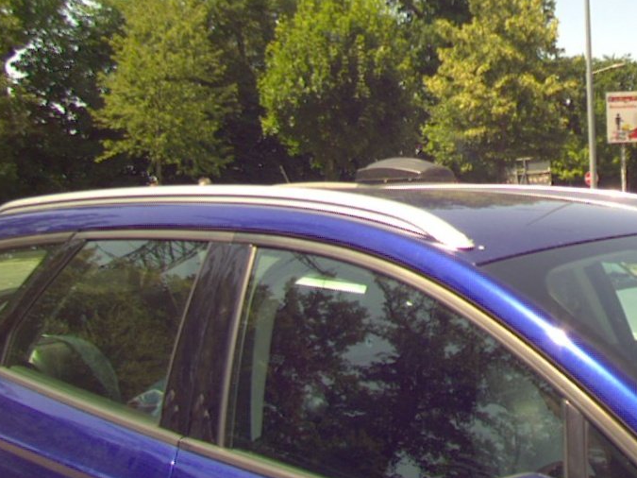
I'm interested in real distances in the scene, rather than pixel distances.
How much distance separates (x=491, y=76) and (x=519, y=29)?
1.42m

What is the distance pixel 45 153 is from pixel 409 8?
1571 inches

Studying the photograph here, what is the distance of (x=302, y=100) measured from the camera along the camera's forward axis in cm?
3449

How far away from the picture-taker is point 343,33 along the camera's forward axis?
35.0m

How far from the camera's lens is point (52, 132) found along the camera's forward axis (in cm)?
4039

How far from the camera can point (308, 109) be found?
3477cm

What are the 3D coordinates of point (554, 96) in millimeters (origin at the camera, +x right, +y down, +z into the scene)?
(6238, -3618, 24043)

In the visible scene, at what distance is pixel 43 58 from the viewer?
132 ft

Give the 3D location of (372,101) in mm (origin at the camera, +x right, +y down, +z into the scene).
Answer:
(2146, -5083, 35575)

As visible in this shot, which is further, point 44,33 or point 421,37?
point 421,37

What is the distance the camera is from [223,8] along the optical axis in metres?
44.4

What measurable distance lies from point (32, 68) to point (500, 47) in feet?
83.3

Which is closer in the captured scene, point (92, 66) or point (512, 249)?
point (512, 249)

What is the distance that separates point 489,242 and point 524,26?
2217 centimetres

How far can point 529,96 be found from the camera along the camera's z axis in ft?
76.6

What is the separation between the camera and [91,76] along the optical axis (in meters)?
41.4

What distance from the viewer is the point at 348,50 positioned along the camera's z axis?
34.8 meters

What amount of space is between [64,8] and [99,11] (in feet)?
21.3

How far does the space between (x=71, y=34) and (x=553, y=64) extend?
2448 cm

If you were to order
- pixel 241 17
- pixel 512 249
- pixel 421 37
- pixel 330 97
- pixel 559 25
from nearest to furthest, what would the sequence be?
pixel 512 249 < pixel 559 25 < pixel 330 97 < pixel 241 17 < pixel 421 37

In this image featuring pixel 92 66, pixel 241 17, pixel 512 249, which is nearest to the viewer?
pixel 512 249

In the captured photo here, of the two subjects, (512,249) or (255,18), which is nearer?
(512,249)

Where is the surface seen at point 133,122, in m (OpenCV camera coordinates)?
(-6.39, -4.05, 34.41)
